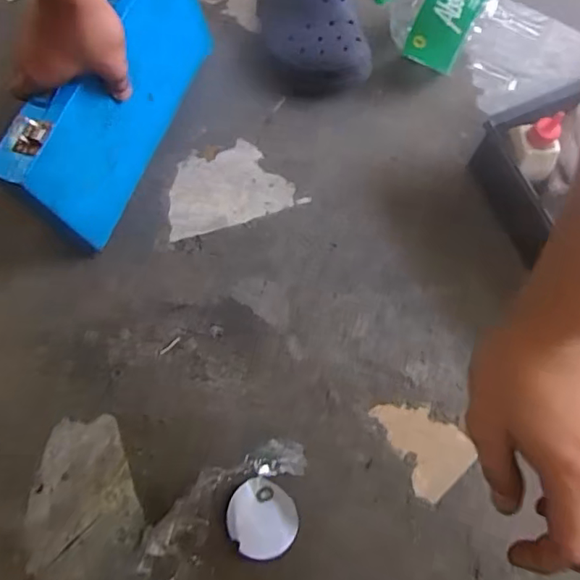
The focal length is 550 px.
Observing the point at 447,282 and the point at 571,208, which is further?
the point at 447,282

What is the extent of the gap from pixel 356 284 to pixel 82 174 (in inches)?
12.01

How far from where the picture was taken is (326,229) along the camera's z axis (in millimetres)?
612

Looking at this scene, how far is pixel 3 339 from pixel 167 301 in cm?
18.1

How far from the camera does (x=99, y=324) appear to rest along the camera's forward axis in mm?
586

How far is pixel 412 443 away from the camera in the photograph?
0.56m

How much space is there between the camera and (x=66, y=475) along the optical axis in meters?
0.55

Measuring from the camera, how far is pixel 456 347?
1.905 feet

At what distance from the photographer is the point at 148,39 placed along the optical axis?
0.56 m

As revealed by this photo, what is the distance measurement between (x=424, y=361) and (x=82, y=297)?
14.59 inches

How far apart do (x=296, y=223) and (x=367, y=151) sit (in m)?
0.12

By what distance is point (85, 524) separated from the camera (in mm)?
541

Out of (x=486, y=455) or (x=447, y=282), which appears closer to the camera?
(x=486, y=455)

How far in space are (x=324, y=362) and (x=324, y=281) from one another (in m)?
0.09

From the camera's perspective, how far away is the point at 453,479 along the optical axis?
0.55 metres

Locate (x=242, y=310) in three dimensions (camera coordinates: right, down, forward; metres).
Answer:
(-0.052, 0.022, 0.594)

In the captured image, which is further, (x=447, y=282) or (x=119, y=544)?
(x=447, y=282)

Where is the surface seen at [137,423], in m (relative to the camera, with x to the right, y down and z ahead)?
(-0.155, 0.135, 0.564)

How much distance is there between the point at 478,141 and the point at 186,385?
42.5 centimetres

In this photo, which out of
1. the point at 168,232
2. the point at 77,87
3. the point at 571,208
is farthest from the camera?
the point at 168,232

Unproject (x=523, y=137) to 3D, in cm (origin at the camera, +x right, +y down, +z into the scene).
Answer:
(23.0, -15.1, 53.4)

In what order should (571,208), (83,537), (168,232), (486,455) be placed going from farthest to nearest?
(168,232) → (83,537) → (486,455) → (571,208)

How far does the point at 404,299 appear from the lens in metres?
0.59
